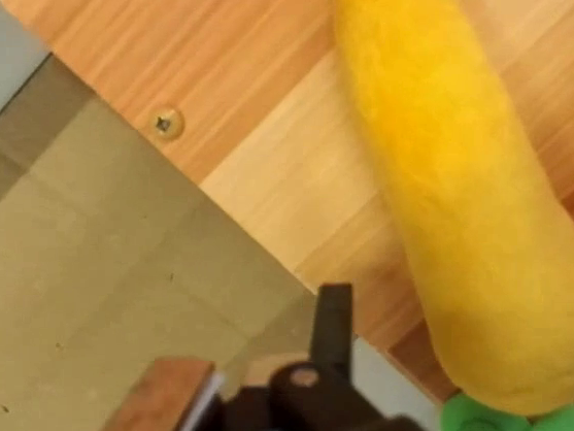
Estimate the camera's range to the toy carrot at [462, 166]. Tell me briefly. Roughly 139 mm.
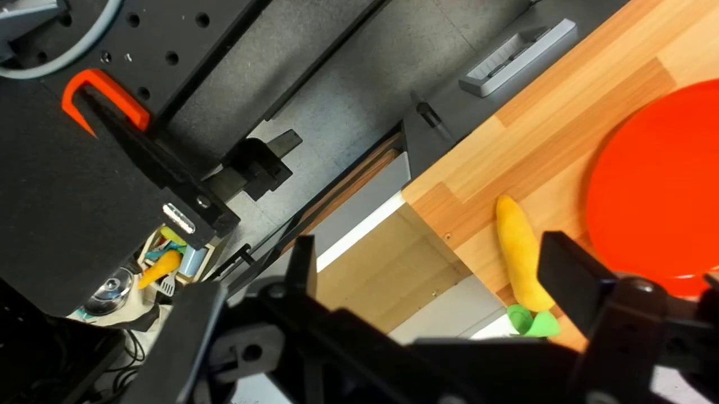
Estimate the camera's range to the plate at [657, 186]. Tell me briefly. Roughly 349 mm.
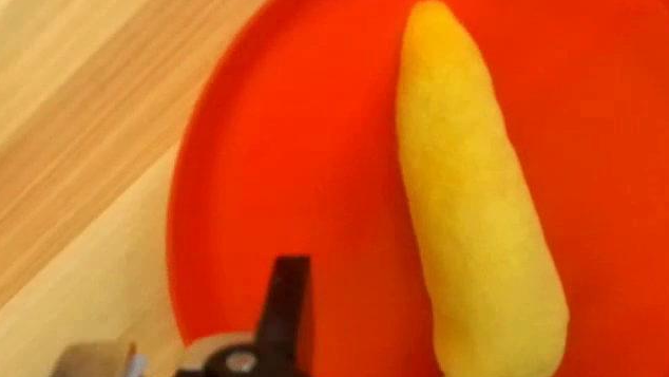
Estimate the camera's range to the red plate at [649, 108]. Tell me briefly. Roughly 221 mm.
